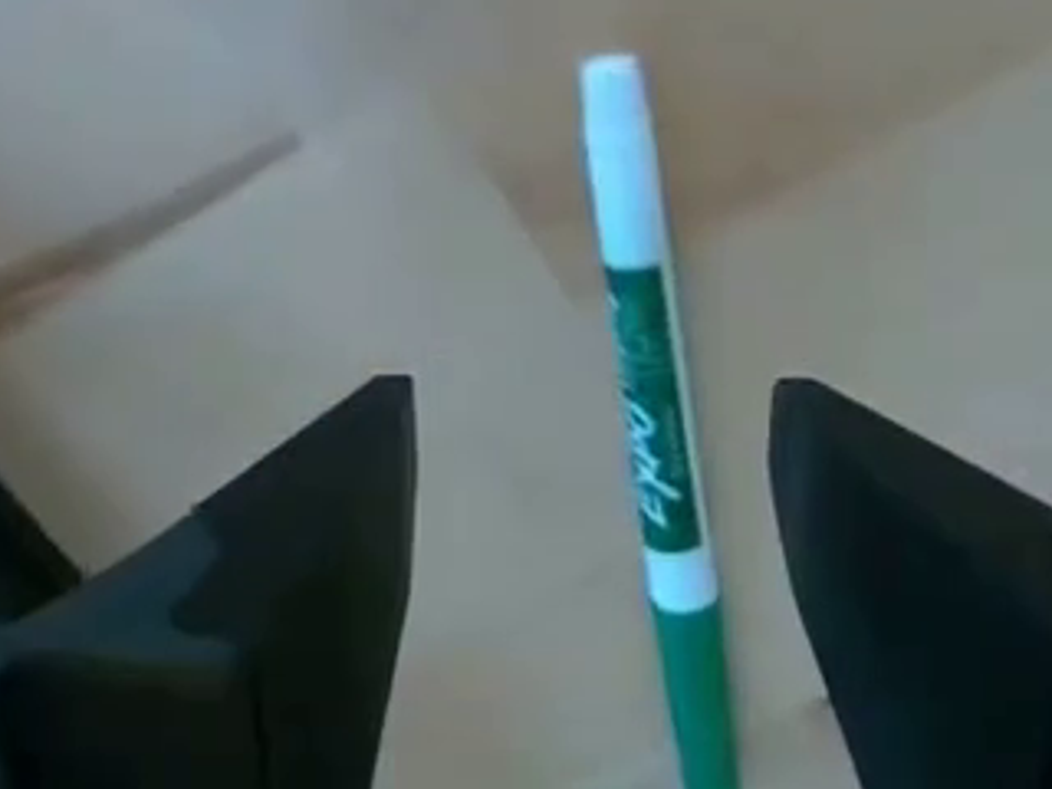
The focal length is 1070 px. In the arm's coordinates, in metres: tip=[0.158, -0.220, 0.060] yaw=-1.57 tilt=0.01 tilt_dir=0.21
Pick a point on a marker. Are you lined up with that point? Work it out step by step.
Marker: at (613, 80)
Where the gripper would land: (580, 241)
Offset right in the image ≈ 0.004 m
Offset up in the image ≈ 0.026 m
Image right, in the arm's axes = (cos(yaw), sin(yaw)) = (cos(-1.57), sin(-1.57)) = (0.001, -1.000)
Image up, in the arm's axes = (-sin(yaw), cos(yaw)) = (1.000, 0.001)
Move = offset right * image right + offset up * image up = 0.004 * (0.001, -1.000) + 0.026 * (1.000, 0.001) = (0.026, -0.004) m
New position = tip + move = (0.158, -0.220) + (0.026, -0.004) = (0.184, -0.224) m
Length of the move = sqrt(0.026^2 + (-0.004)^2) = 0.026 m
Lined up (within 0.02 m)? 0.026 >= 0.02, so no
